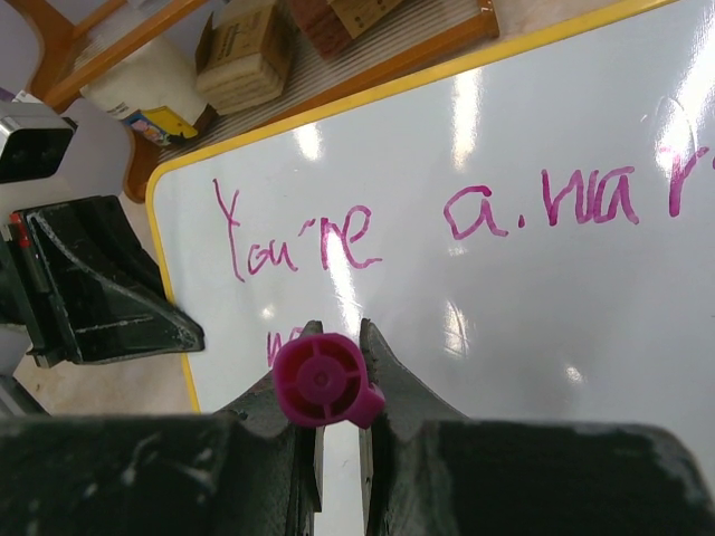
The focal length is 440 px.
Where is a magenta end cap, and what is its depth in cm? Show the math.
Position in the image: (324, 388)
Edges: (274, 381), (368, 381)
Span in the image = 368 - 274 = 94 px
Actual span ≈ 1.6 cm
Distance from the camera = focal length × actual span / span in the image = 440 × 1.6 / 94 = 7.5 cm
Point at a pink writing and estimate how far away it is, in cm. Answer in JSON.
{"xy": [485, 212], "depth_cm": 17.3}
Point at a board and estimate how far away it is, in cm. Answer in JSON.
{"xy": [509, 211], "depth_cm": 16.8}
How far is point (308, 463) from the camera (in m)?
0.079
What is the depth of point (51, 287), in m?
0.260
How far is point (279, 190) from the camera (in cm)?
22.0
